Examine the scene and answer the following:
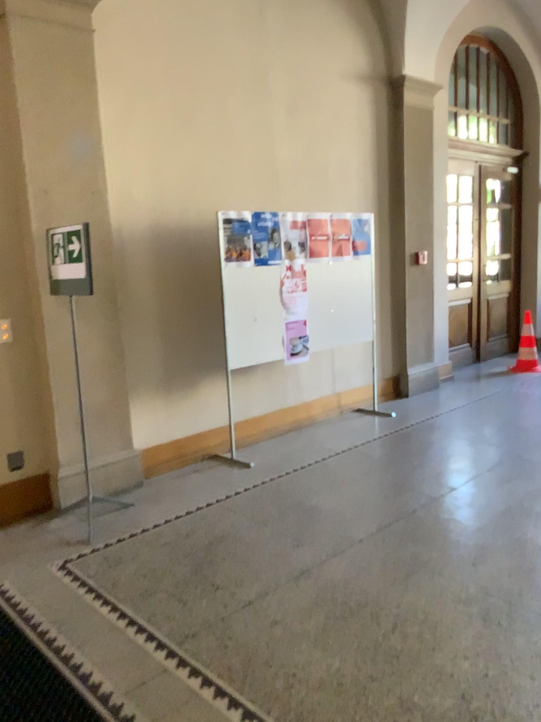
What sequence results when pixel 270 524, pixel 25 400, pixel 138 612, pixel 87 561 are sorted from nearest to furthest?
pixel 138 612 → pixel 87 561 → pixel 270 524 → pixel 25 400

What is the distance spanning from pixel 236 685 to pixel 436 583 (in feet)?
3.60

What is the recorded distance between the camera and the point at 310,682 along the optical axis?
7.20ft

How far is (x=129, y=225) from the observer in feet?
13.9

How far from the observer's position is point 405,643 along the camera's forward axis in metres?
2.39

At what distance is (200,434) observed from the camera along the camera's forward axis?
477cm

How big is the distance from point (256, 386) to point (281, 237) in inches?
48.9

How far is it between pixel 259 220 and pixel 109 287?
134 centimetres

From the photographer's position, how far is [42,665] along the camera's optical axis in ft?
7.74

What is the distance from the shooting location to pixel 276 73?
4938mm

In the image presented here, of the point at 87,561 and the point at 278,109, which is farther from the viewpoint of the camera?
the point at 278,109

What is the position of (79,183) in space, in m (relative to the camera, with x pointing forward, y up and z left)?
(3.83, 1.09, 1.22)

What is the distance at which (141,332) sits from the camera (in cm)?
437

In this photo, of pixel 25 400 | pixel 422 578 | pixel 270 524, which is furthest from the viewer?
pixel 25 400

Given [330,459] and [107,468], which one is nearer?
[107,468]

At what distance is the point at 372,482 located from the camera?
4066mm

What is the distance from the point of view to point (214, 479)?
427 centimetres

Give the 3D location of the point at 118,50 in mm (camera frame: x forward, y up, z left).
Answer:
(4047, 2050, 1025)

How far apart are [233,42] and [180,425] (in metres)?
3.04

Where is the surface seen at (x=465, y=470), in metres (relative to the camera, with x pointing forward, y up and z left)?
(4.17, -0.82, -1.37)

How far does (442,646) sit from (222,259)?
3025mm

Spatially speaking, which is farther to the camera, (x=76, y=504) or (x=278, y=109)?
(x=278, y=109)

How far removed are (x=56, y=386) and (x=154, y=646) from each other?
6.37 feet
